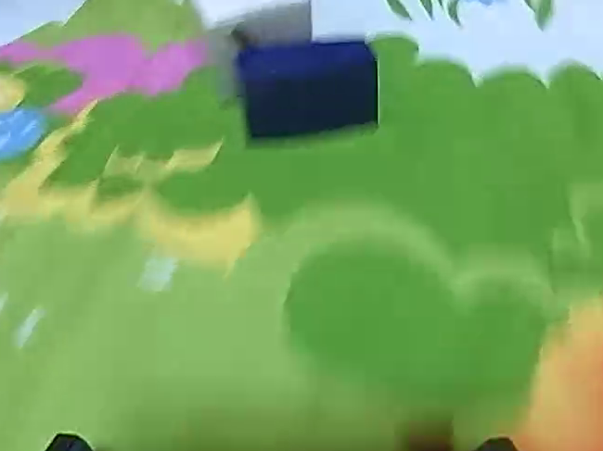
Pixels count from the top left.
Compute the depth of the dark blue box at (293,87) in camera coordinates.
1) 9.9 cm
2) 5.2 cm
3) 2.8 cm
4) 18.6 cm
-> 4
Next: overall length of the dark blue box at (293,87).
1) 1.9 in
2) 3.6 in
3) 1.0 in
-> 1
